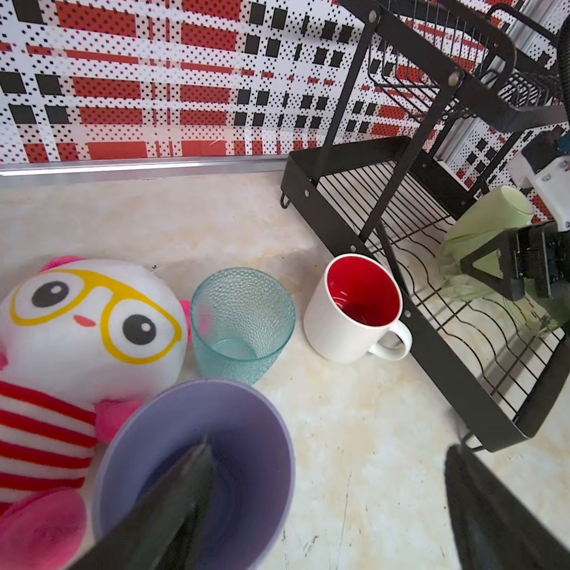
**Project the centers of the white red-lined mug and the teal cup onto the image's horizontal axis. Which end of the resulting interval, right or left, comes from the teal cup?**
left

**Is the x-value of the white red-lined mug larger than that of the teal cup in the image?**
yes

